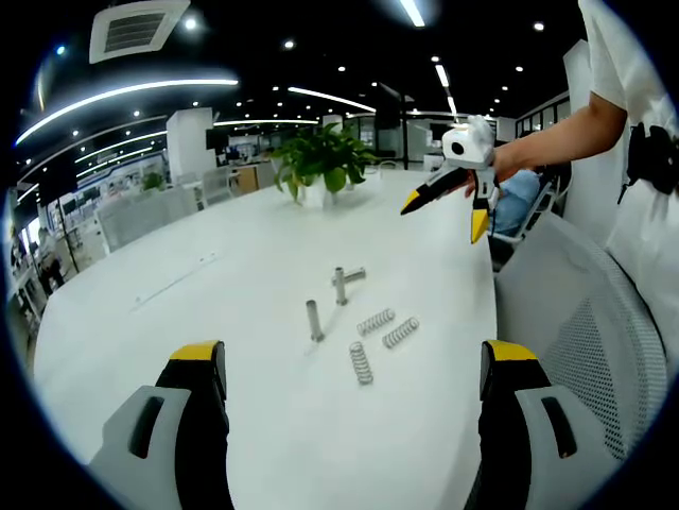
Estimate depth: the springs at (373, 322). Give it in mm. Answer in a sentence.
The distance from the camera to the springs at (373, 322) is 286 mm.
Estimate how far from the lens the spot at pixel (284, 196) is. Give it in mm. Answer in a sentence.
The camera sees the spot at pixel (284, 196) at a depth of 1047 mm.
Which of the potted plant at (319, 159) and the spot at pixel (481, 282) is the camera farther from? Answer in a sentence.
Of the potted plant at (319, 159) and the spot at pixel (481, 282), the one sitting further away is the potted plant at (319, 159).
Now determine: the spot at pixel (243, 265) or the spot at pixel (338, 336), which is farther from the camera? Answer in a sentence.
Of the spot at pixel (243, 265) and the spot at pixel (338, 336), the one with the larger depth is the spot at pixel (243, 265).
How far into the scene is the spot at pixel (275, 137), counting from the camera? Give it in mm. Answer in a sentence.
The spot at pixel (275, 137) has a depth from the camera of 5609 mm.
How far into the scene is the spot at pixel (518, 214), counting from the camera? Give it in mm. Answer in a sentence.
Along the camera's viewing axis, the spot at pixel (518, 214) is 849 mm out.
Report the point-to-point distance between the springs at (373, 322) and the potted plant at (319, 159). Give it in mm. Reply in plain English.
Straight-line distance, the springs at (373, 322) to the potted plant at (319, 159): 575 mm.
The spot at pixel (407, 189) is how far from the camera? Give it in mm. Answer in a sentence.
Looking through the camera, the spot at pixel (407, 189) is about 1074 mm away.
